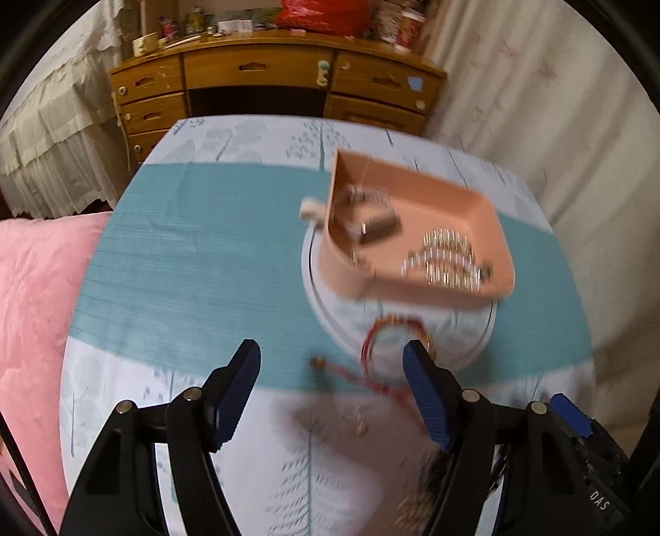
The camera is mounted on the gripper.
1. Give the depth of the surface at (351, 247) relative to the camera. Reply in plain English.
Looking through the camera, the surface at (351, 247) is about 8.6 inches away.
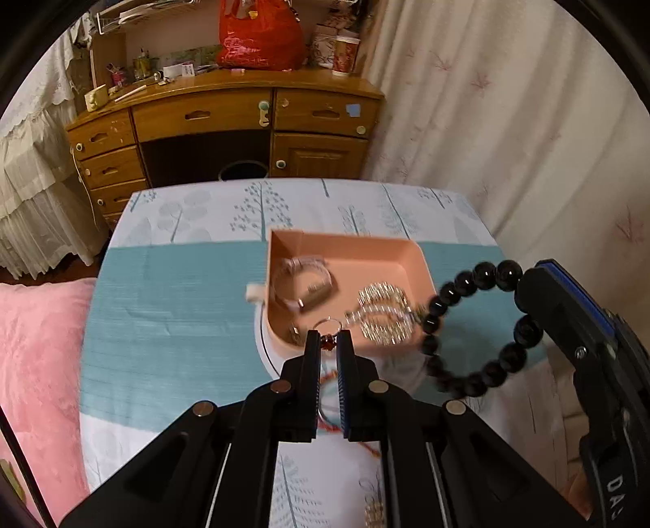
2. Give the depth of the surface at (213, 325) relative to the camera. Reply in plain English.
Looking through the camera, the surface at (213, 325) is about 9.4 inches away.
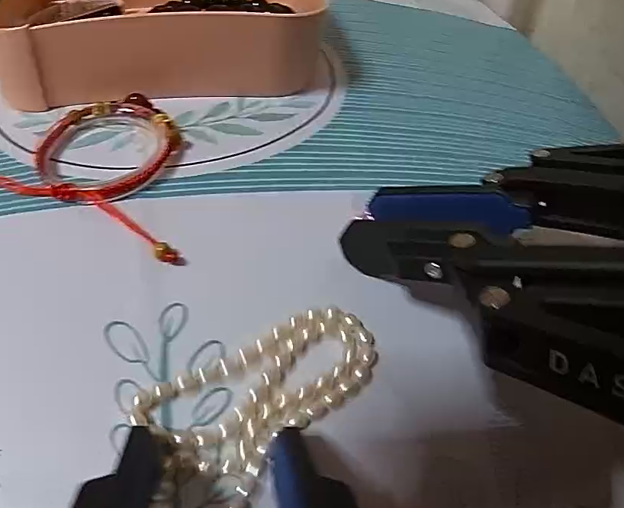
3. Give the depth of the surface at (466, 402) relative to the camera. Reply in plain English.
Looking through the camera, the surface at (466, 402) is about 5.7 inches away.
